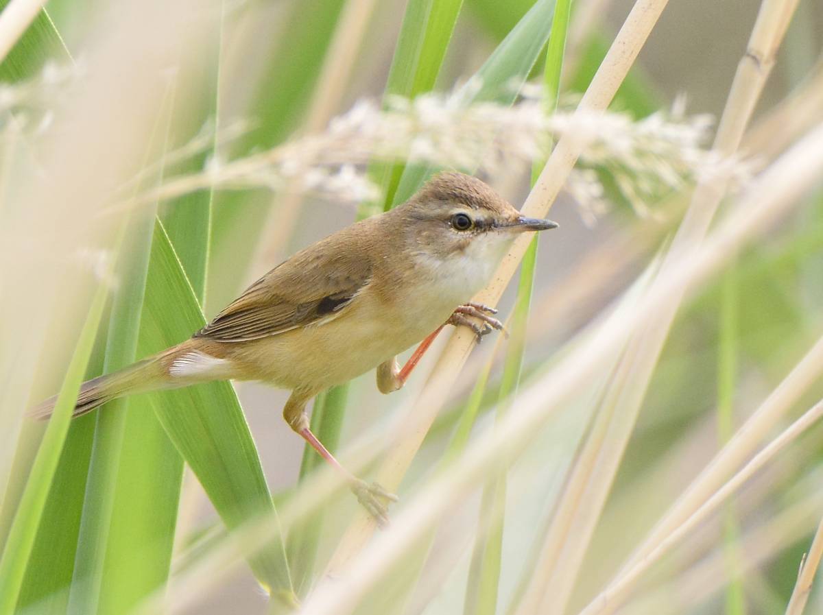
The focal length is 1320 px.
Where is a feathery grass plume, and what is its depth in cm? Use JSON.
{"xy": [474, 147], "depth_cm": 29.2}
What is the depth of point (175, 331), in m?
0.348
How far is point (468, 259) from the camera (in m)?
0.402
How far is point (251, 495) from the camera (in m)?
0.344
